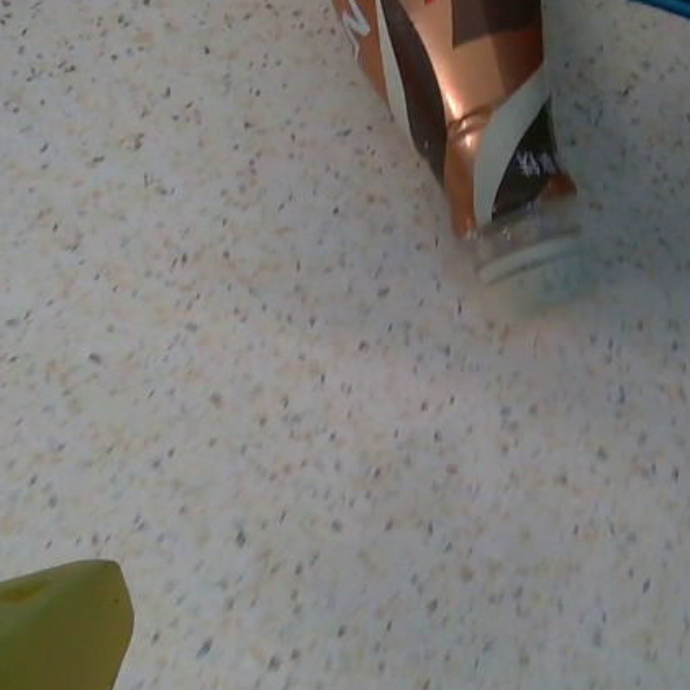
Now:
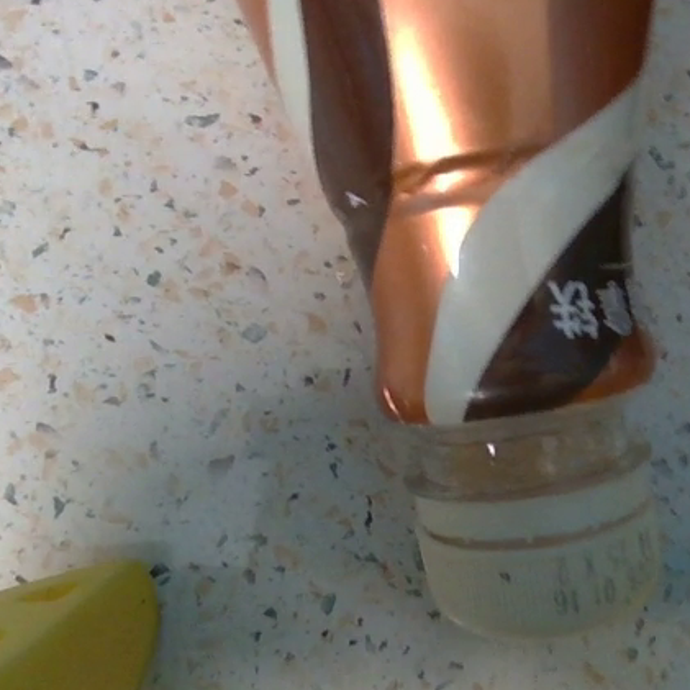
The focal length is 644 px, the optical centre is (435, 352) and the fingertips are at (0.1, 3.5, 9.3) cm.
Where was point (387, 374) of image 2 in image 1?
[456, 218]
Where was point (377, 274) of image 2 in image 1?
[446, 172]
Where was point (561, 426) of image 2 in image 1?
[531, 216]
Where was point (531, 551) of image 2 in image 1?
[530, 271]
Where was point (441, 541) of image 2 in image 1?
[492, 283]
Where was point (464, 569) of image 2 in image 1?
[504, 288]
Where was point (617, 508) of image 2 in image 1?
[566, 247]
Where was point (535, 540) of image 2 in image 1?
[531, 264]
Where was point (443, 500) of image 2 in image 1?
[490, 263]
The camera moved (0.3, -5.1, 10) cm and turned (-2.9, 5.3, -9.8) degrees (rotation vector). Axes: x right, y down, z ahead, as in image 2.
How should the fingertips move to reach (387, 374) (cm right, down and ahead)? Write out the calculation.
Same point in image 1: (456, 218)
Lens distortion: small
Without the rotation = (456, 218) rotated by (2.9, -5.3, 9.8) degrees = (422, 184)
Parallax in y = 184 − 374 = -190 px
Pixels from centre = 184 − 352 = -168 px
Depth = (focal length × move down − pixels from centre × move ahead) ÷ parallax = (644 × (-5.1) − (-168) × 10) ÷ (-190) = (-3284.4 − (-1680)) ÷ (-190) = -1604.4 ÷ (-190) = 8.4 cm
Right of the camera = (x − centre x) × depth ÷ focal length = (387 − 435) × 8.4 ÷ 644 = -0.6 cm
Down from the camera = (y − centre y) × depth ÷ focal length = (374 − 352) × 8.4 ÷ 644 = 0.3 cm
From the fingertips = (right, down, depth) − fingertips = (-0.6, 0.3, 8.4) − (0.1, 3.5, 9.3) = (-0.7, -3.2, -0.9) cm
Is that point where the fingertips would close? no
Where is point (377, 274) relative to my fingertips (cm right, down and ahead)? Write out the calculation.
Same point in image 1: (446, 172)
Lens distortion: small
Without the rotation = (446, 172) rotated by (2.9, -5.3, 9.8) degrees = (420, 136)
Parallax in y = 136 − 274 = -138 px
Pixels from centre = 136 − 352 = -216 px
Depth = (focal length × move down − pixels from centre × move ahead) ÷ parallax = (644 × (-5.1) − (-216) × 10) ÷ (-138) = (-3284.4 − (-2160)) ÷ (-138) = -1124.4 ÷ (-138) = 8.1 cm
Right of the camera = (x − centre x) × depth ÷ focal length = (377 − 435) × 8.1 ÷ 644 = -0.7 cm
Down from the camera = (y − centre y) × depth ÷ focal length = (274 − 352) × 8.1 ÷ 644 = -1.0 cm
From the fingertips = (right, down, depth) − fingertips = (-0.7, -1.0, 8.1) − (0.1, 3.5, 9.3) = (-0.8, -4.5, -1.2) cm
Is that point where the fingertips would close? no
